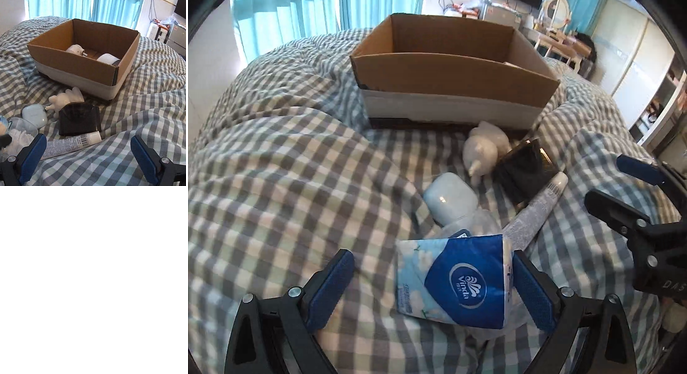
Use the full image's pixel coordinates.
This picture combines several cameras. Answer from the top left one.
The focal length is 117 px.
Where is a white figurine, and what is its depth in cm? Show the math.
Pixel: (66, 99)
Edges: (48, 110), (80, 91)
Size in pixels = sqrt((80 - 48)**2 + (110 - 91)**2) = 37 px
True size ~ 7.4 cm
Distance = focal length * true size / size in pixels = 117 * 7.4 / 37 = 23.4 cm
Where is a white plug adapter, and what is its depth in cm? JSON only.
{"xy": [75, 49], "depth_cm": 30.3}
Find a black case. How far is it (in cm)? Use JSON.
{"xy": [79, 119], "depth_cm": 18.9}
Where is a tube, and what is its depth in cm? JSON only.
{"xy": [70, 144], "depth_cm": 17.7}
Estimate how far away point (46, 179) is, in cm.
10.2
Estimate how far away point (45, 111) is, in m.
0.23
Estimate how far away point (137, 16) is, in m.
1.56
